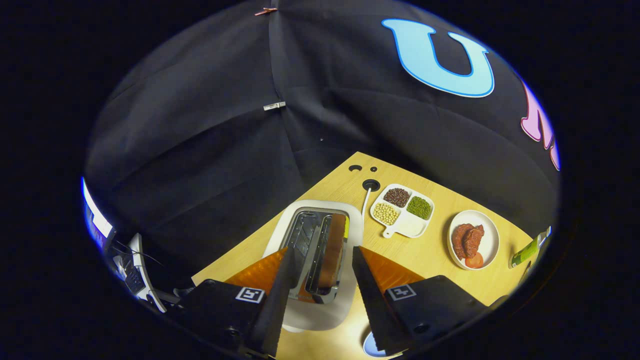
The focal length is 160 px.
the desk at <345, 192> rearward offset from point <438, 230>:
15 cm
line length point <353, 130> to the desk at <345, 192>:
32 cm
point <421, 185> camera distance:
48 cm
point <318, 78> observed depth:
54 cm
